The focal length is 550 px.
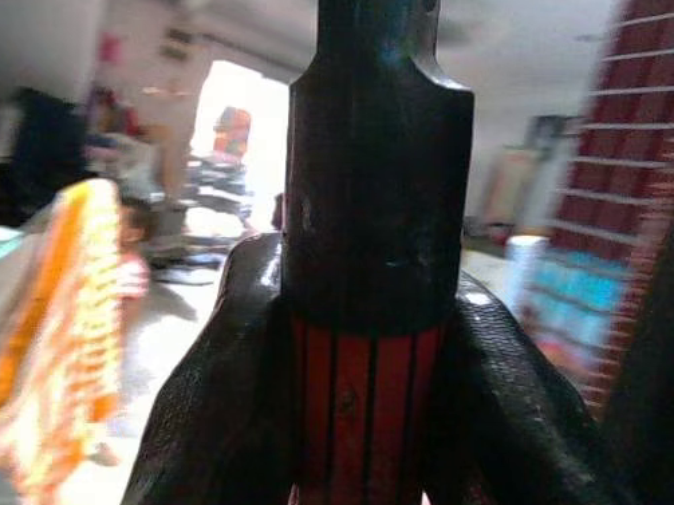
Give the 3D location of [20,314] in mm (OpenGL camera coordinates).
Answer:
(-641, -125, -1076)

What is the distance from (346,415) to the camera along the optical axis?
70 millimetres

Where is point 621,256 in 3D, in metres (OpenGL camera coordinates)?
(0.371, -0.005, -0.728)

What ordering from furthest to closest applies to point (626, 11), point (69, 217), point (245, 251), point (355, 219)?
point (69, 217), point (626, 11), point (245, 251), point (355, 219)

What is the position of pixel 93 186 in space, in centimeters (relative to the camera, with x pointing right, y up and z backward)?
(-53.9, 14.5, -117.8)

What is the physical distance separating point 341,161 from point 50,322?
1.207m

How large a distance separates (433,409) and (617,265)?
74.9 centimetres

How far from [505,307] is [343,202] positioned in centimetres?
2.8

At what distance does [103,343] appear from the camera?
1302 mm

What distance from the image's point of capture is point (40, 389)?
110.9 cm

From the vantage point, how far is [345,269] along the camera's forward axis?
0.208 ft

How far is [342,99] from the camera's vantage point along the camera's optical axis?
6.0 centimetres

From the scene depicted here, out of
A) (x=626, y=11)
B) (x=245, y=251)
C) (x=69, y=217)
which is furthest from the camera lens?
(x=69, y=217)

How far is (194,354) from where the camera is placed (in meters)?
0.064

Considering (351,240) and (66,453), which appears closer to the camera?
(351,240)

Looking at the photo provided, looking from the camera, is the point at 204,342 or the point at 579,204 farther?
the point at 579,204

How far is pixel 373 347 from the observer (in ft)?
0.216

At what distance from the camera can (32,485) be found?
3.687 ft

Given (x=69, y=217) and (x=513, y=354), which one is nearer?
(x=513, y=354)

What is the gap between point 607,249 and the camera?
0.744 m

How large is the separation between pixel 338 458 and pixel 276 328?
0.020 meters
